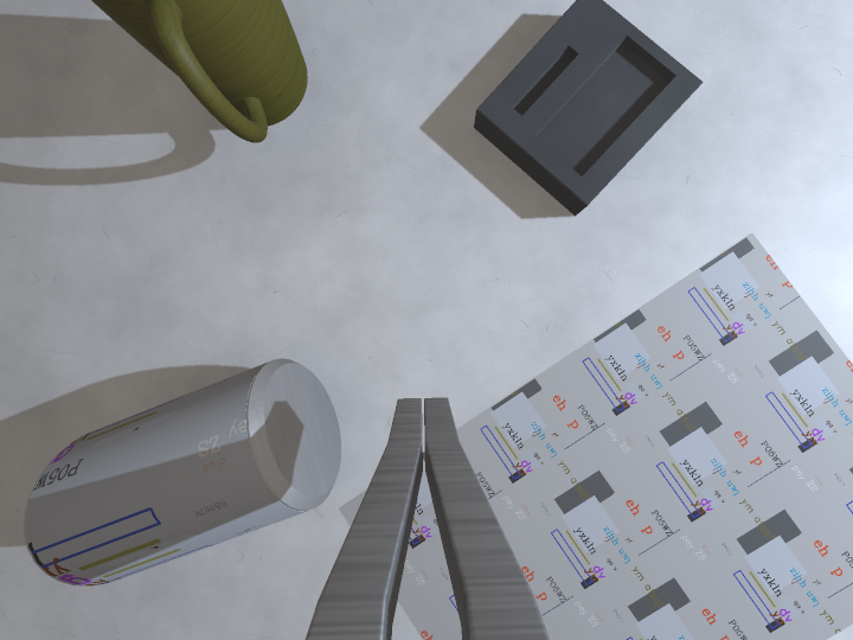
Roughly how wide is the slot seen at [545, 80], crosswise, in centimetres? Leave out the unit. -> 0.8
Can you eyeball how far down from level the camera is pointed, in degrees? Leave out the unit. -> 86
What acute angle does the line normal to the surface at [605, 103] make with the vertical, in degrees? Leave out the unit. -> 0
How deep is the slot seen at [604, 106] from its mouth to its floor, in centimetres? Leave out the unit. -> 0.5
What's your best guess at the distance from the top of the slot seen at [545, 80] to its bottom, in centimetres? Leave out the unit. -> 0.5
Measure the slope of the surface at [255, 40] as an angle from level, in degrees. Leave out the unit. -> 87
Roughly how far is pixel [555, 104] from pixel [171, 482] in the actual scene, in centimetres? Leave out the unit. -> 25.6
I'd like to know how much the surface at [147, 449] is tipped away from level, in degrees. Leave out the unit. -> 31
